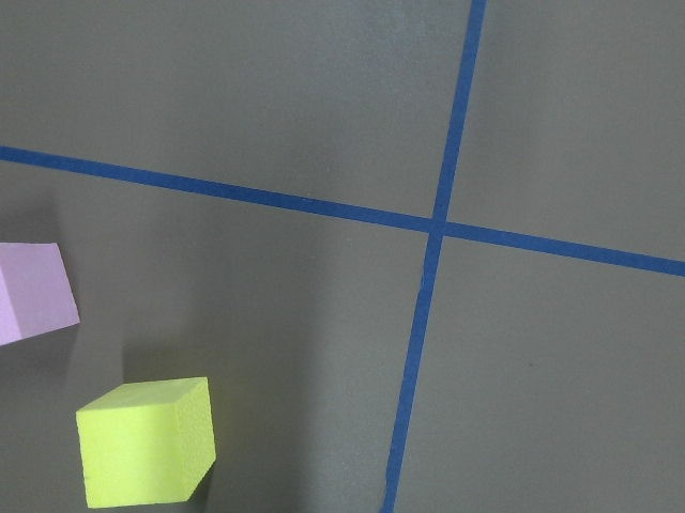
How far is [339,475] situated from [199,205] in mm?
220

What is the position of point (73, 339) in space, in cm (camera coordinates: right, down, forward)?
(-19.6, 6.2, 35.9)

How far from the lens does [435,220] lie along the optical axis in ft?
1.155

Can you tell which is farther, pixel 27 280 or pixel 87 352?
pixel 87 352

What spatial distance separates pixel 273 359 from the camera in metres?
0.357

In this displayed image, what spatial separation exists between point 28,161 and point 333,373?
26.8 cm

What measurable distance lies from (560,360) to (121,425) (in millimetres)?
295

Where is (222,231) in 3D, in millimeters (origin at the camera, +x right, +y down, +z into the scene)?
(-87, -17, 355)

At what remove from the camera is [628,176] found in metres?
0.348

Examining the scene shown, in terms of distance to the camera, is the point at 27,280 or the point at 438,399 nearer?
the point at 27,280

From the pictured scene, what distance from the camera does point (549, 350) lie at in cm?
35.4

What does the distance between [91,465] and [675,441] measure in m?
0.394

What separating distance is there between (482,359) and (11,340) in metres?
0.306

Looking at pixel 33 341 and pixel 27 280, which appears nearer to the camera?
pixel 27 280

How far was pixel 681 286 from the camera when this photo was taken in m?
0.350

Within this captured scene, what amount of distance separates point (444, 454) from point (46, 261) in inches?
12.29

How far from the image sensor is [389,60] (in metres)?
0.349

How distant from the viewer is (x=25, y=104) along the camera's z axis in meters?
0.354

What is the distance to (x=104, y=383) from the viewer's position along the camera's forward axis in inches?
14.15

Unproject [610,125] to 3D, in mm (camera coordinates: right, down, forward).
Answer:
(189, -91, 347)

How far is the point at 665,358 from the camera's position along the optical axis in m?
0.352
